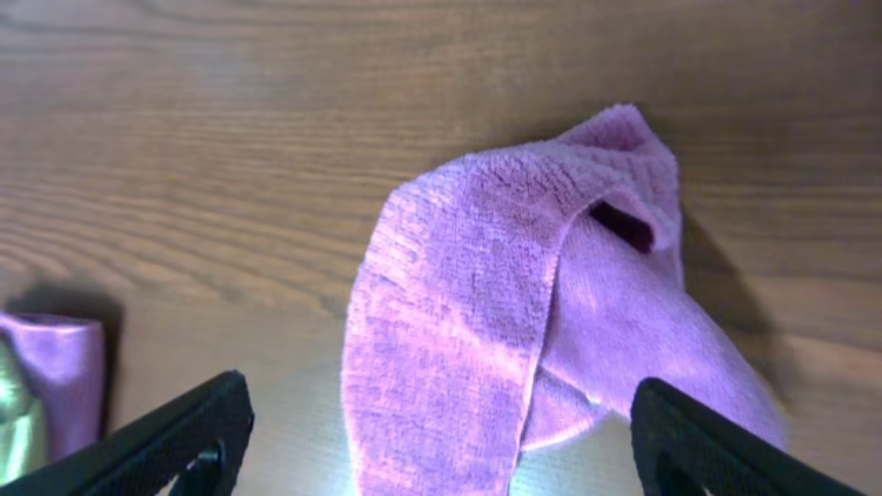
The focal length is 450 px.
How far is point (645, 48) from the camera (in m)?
0.230
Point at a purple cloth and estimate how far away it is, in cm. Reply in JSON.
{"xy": [521, 307], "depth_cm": 18.8}
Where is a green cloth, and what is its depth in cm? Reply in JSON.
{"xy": [22, 415], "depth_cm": 29.0}
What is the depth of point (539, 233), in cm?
18.2
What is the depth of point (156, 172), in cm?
34.6
